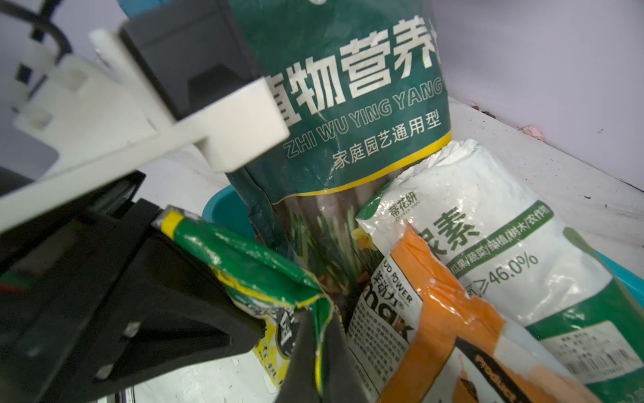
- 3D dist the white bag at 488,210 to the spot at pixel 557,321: 6.6 centimetres
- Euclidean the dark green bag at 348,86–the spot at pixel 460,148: 9.3 centimetres
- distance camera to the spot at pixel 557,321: 12.8 centimetres
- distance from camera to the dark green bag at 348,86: 15.5 centimetres
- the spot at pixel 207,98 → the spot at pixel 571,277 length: 20.0 centimetres
